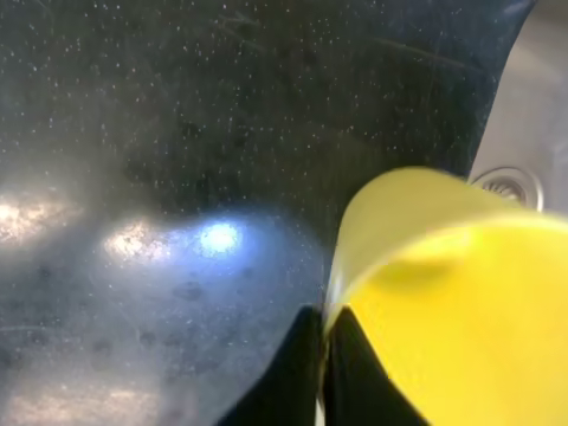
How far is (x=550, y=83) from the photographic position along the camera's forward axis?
15.6cm

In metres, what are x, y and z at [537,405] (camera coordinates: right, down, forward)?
(0.080, 0.061, 0.116)

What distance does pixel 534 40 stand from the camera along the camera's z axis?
0.487 feet

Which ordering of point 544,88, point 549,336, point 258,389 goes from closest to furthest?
1. point 258,389
2. point 549,336
3. point 544,88

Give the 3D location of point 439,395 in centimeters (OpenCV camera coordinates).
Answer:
(5.3, 6.2, 12.6)

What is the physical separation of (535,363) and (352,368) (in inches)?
3.46

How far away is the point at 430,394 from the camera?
12.7 cm

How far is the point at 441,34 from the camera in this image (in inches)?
5.79

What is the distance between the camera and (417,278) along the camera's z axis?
151 mm

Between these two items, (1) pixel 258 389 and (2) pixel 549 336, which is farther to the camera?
(2) pixel 549 336

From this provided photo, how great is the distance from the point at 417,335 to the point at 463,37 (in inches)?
4.66

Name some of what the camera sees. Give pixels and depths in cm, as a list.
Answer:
- yellow cup [502, 296]: 13.2 cm

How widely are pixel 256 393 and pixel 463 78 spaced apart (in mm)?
146

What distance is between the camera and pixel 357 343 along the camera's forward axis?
0.080m

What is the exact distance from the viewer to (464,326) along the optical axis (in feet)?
0.444

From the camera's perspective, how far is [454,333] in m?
0.135

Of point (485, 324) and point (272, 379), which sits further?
point (485, 324)

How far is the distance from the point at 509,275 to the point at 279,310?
9.5cm
